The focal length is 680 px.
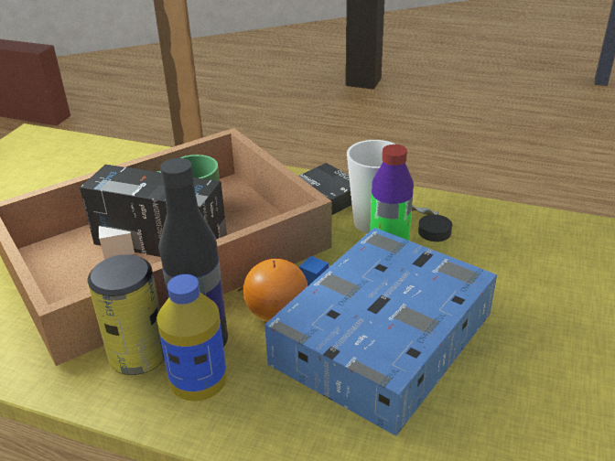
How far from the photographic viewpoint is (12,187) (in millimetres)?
1078

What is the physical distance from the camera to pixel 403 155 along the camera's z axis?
2.708 feet

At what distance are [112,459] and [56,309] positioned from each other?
102.3 cm

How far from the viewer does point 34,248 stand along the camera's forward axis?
938mm

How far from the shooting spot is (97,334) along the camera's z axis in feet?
2.53

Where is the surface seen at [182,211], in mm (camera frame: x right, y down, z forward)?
(-123, -18, 670)

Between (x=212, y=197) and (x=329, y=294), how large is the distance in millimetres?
217

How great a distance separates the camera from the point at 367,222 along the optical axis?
94.3 centimetres

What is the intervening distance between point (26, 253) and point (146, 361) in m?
0.30

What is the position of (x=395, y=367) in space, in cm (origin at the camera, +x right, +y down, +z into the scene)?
(8.6, 13.3, 66.7)

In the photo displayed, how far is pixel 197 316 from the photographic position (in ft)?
2.18

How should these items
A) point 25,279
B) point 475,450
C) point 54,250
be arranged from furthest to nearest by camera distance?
point 54,250
point 25,279
point 475,450

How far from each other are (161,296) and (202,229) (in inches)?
5.91

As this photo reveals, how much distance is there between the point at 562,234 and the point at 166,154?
1.874 ft

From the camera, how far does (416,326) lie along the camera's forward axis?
2.340 feet

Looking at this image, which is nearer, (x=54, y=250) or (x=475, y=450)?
(x=475, y=450)

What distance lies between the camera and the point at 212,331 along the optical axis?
678mm

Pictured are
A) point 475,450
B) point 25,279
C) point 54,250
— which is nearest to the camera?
point 475,450

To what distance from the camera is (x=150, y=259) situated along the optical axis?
0.91 meters

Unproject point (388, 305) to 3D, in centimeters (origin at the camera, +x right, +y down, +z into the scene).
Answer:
(8.7, 8.0, 74.1)

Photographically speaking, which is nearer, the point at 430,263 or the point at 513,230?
the point at 430,263

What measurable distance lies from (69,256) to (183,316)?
0.33 metres
